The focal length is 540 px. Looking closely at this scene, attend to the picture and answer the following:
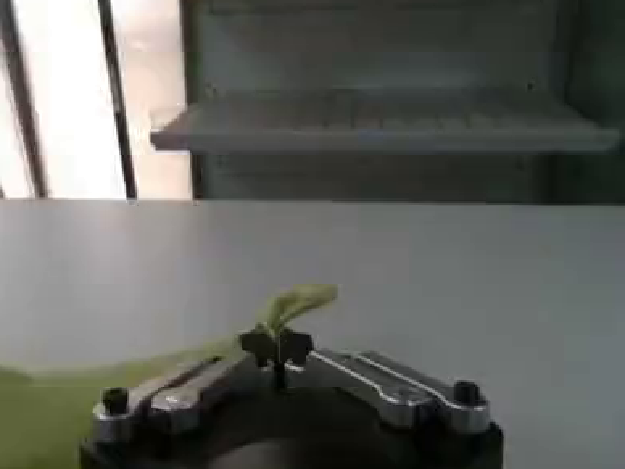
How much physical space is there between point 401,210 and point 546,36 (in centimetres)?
100.9

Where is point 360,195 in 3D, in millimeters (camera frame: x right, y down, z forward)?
(126, -106, 1491)

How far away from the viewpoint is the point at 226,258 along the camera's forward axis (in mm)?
451

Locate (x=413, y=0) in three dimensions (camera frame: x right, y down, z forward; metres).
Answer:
(0.241, -0.565, 1.311)

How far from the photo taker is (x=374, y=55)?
137.6cm

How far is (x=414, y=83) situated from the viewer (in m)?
1.399

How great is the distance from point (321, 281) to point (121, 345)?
156 millimetres

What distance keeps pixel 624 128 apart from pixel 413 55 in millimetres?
523

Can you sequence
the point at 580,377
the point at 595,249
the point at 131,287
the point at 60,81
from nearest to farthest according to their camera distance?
the point at 580,377 < the point at 131,287 < the point at 595,249 < the point at 60,81

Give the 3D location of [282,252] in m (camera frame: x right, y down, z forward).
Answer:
(-0.027, 0.015, 0.463)

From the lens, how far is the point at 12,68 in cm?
170.0

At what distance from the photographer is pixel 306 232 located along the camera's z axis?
499mm

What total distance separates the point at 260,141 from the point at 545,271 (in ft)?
2.482

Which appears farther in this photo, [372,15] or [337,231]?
[372,15]

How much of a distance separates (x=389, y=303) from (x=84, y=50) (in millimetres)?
1633

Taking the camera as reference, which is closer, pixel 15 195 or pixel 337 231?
pixel 337 231

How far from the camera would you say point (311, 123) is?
113.9 cm

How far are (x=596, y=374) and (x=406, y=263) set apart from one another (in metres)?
0.161

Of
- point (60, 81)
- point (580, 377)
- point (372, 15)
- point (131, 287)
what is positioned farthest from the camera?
point (60, 81)

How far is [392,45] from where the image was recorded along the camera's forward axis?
53.63 inches

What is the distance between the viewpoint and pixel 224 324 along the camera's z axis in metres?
0.362

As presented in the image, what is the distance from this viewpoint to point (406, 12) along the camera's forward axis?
1.323 meters

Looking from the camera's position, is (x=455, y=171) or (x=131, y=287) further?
(x=455, y=171)
